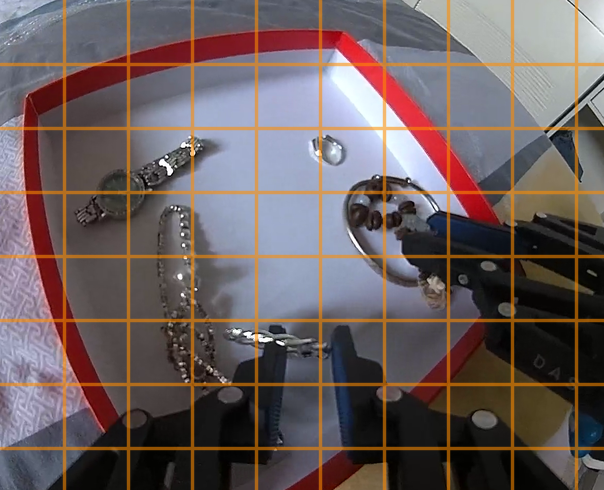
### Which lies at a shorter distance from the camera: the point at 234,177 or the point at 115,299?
The point at 115,299

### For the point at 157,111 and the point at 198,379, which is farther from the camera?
The point at 157,111

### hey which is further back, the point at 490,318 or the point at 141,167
The point at 141,167

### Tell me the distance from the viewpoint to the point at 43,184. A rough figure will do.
4 inches

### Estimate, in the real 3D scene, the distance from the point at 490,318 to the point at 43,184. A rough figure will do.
8 inches

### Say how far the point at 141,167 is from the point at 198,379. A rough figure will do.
4 inches

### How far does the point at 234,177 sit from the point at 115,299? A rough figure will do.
3 inches

